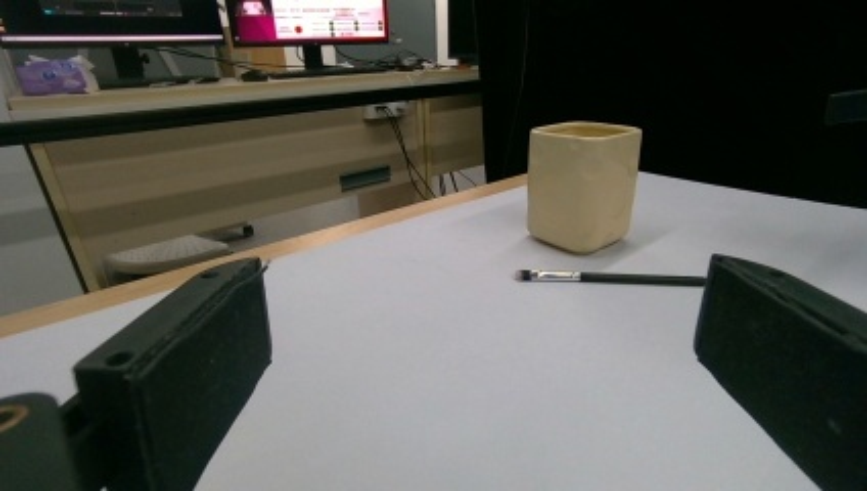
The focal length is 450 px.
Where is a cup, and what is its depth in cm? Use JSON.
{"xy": [585, 152], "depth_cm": 37.3}
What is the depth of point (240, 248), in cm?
205.9
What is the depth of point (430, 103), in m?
1.741
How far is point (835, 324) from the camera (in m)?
0.063
